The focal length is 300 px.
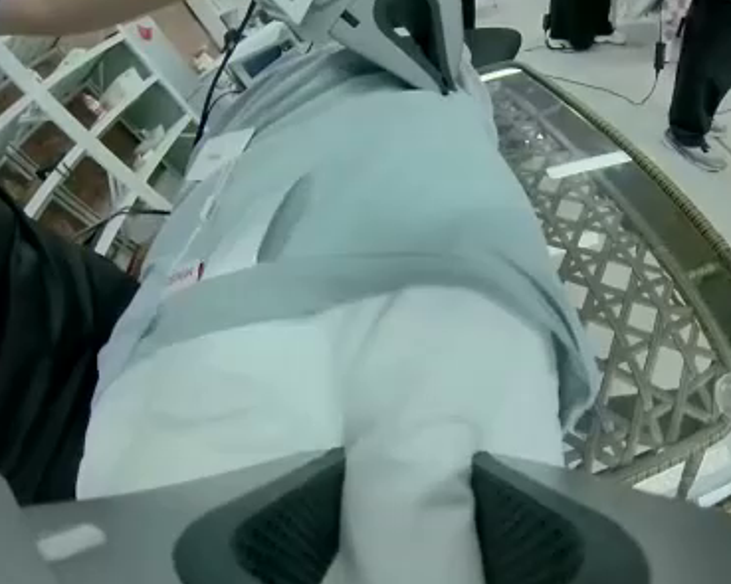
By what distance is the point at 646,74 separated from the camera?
1.090m

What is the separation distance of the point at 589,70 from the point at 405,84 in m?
2.117

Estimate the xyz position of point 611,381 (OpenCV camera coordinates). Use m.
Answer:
(0.171, 0.062, 0.162)

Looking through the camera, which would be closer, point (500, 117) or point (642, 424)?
point (642, 424)

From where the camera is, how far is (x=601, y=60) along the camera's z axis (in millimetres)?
1305

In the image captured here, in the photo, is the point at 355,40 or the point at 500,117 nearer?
the point at 355,40

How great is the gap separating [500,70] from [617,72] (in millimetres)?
1787

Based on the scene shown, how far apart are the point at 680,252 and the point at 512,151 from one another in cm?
22.0

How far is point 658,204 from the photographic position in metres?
0.196

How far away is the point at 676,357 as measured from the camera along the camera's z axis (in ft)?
0.468

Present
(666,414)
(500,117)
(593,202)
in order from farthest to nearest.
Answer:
(500,117), (593,202), (666,414)

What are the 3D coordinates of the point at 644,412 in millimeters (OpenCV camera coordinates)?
(186, 81, 139)

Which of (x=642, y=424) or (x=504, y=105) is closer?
(x=642, y=424)

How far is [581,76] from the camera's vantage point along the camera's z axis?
1304 mm

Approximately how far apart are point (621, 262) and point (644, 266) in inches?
0.82

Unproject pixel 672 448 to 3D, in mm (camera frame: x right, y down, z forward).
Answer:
(196, 102, 118)

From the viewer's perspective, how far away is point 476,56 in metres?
0.861

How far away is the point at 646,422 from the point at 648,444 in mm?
15

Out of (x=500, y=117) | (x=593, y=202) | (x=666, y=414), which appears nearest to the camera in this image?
(x=666, y=414)

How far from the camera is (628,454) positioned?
13.3cm

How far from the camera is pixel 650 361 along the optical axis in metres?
0.152

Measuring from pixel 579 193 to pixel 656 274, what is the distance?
11.4cm

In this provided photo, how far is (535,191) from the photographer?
0.274m
